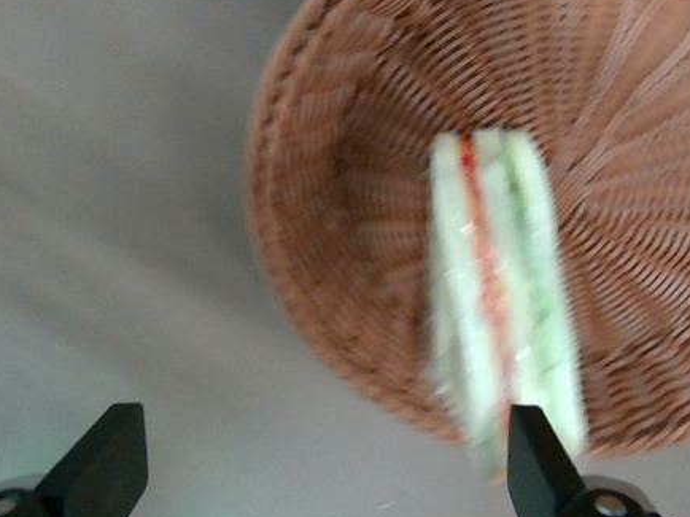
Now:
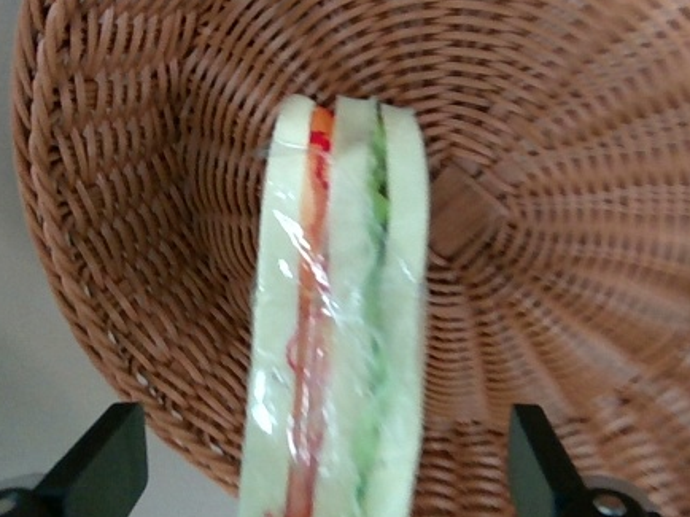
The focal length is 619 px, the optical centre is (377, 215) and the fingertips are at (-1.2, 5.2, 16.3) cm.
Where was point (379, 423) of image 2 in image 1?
[548, 341]
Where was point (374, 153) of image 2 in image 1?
[506, 165]
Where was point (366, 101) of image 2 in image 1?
[493, 130]
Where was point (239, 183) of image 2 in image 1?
[391, 200]
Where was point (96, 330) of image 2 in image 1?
[310, 320]
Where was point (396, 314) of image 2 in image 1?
[543, 270]
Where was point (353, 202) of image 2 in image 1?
[500, 201]
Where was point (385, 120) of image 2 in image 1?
[509, 142]
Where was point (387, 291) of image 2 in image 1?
[533, 256]
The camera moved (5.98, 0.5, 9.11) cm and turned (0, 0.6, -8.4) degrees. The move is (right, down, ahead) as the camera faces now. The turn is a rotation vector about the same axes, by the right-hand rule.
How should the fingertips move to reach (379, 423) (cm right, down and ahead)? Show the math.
Same point in image 1: (548, 341)
Lens distortion: small
Without the rotation = (548, 341) rotated by (0, -0.6, 8.4) degrees = (521, 364)
Disparity in x = 521 - 379 = 142 px
Pixels from centre = 521 - 377 = 144 px
Depth = (focal length * move right - pixels from centre * move ahead) / disparity = (619 * 5.98 - 144 * 9.11) / 142 = (3701.62 - 1311.84) / 142 = 2389.78 / 142 = 16.8 cm
Right of the camera = (x - centre x) * depth / focal length = (379 - 377) * 16.8 / 619 = 0.1 cm
Down from the camera = (y - centre y) * depth / focal length = (423 - 215) * 16.8 / 619 = 5.6 cm
Offset = (right, down, depth) - fingertips = (0.1, 5.6, 16.8) - (-1.2, 5.2, 16.3) = (1.3, 0.4, 0.5) cm
Between the fingers? yes
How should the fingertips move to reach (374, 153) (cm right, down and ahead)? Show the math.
Same point in image 1: (506, 165)
Lens distortion: small
Without the rotation = (506, 165) rotated by (0, -0.6, 8.4) degrees = (505, 184)
Disparity in x = 505 - 374 = 131 px
Pixels from centre = 505 - 377 = 128 px
Depth = (focal length * move right - pixels from centre * move ahead) / disparity = (619 * 5.98 - 128 * 9.11) / 131 = (3701.62 - 1166.08) / 131 = 2535.54 / 131 = 19.4 cm
Right of the camera = (x - centre x) * depth / focal length = (374 - 377) * 19.4 / 619 = -0.1 cm
Down from the camera = (y - centre y) * depth / focal length = (153 - 215) * 19.4 / 619 = -1.9 cm
Offset = (right, down, depth) - fingertips = (-0.1, -1.9, 19.4) - (-1.2, 5.2, 16.3) = (1.1, -7.1, 3.1) cm
Between the fingers? no
